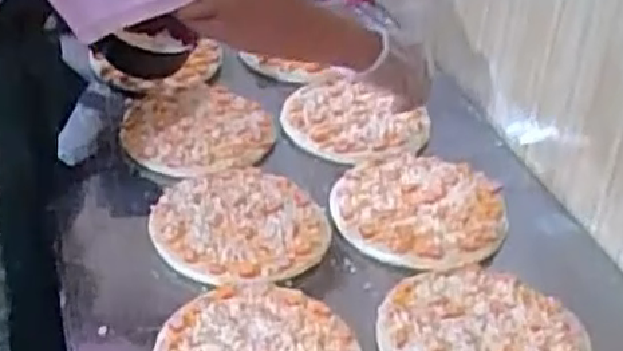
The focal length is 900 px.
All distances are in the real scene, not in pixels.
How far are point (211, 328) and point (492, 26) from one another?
66.9cm

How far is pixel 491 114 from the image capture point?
132.4cm

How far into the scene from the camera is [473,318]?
0.94 meters

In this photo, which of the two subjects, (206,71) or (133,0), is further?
(206,71)

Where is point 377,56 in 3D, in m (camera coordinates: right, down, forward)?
(0.080, -0.148, 1.135)

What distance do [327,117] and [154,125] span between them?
0.24m

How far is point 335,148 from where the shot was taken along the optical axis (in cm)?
121.5

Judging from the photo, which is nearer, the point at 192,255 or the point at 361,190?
the point at 192,255

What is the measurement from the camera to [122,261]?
1008mm

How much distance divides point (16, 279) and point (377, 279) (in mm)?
407

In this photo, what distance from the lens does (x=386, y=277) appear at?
1021 mm

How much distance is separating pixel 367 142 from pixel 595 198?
0.29 m

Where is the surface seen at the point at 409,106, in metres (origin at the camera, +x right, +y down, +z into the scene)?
(0.129, -0.093, 1.234)

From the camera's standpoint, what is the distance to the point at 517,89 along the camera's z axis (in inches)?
51.24

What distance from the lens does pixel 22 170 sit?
981mm

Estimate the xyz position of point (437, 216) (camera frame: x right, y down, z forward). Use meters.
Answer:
(0.144, 0.047, 1.084)

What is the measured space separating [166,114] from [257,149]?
135mm

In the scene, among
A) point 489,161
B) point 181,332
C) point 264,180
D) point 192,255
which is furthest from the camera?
point 489,161

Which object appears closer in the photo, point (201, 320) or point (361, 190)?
point (201, 320)

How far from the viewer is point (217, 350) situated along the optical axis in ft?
2.91

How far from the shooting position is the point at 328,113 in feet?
4.17

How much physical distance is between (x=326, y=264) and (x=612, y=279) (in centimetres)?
32.5

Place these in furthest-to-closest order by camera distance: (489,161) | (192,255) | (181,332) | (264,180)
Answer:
1. (489,161)
2. (264,180)
3. (192,255)
4. (181,332)
